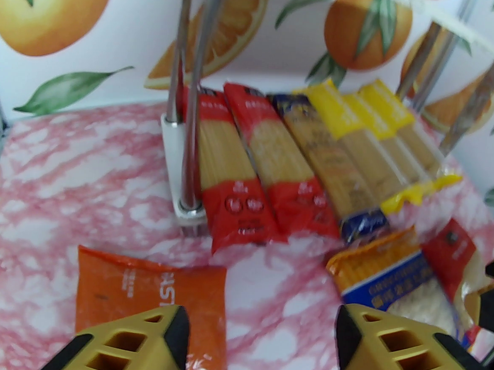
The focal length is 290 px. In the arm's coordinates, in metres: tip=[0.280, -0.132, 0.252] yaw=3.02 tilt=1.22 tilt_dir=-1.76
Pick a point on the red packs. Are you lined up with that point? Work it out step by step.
Red packs: pixel (234, 164)
Going straight down, the gripper lands at: (209, 361)
Offset right in the image: about 0.014 m
Offset up in the image: about 0.215 m
Image right, in the arm's axes = (cos(yaw), sin(yaw)) = (cos(3.02), sin(3.02)) = (-0.993, 0.121)
Image up, in the arm's axes = (-sin(yaw), cos(yaw)) = (-0.121, -0.993)
Move = offset right * image right + offset up * image up = 0.014 * (-0.993, 0.121) + 0.215 * (-0.121, -0.993) = (-0.040, -0.212) m
Target = tip + move = (0.280, -0.132) + (-0.040, -0.212) = (0.240, -0.344) m
Length of the move = sqrt((-0.040)^2 + (-0.212)^2) = 0.216 m
Lined up (within 0.02 m)? 0.216 >= 0.02, so no
